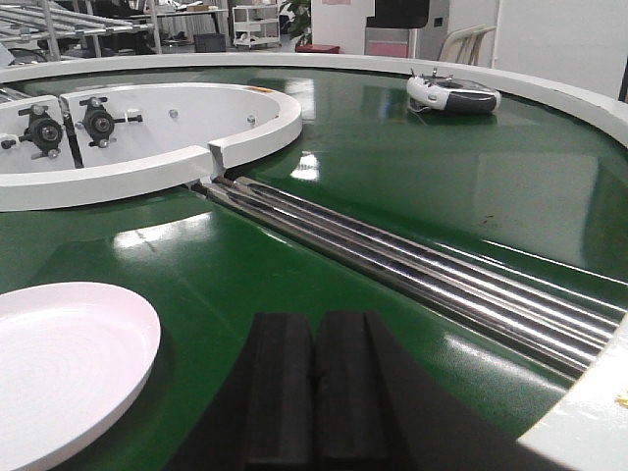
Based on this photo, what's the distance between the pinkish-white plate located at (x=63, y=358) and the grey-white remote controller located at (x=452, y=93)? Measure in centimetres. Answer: 78.9 cm
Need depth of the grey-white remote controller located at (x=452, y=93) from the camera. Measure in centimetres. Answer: 90.5 cm
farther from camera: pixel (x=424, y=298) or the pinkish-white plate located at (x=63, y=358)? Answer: pixel (x=424, y=298)
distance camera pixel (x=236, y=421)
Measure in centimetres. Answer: 8.2 cm
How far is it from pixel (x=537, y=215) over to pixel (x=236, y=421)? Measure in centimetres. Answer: 52.2 cm
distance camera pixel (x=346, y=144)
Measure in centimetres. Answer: 78.6 cm
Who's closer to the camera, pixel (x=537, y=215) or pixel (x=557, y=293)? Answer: pixel (x=557, y=293)
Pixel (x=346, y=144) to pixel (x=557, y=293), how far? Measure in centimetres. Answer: 45.3 cm
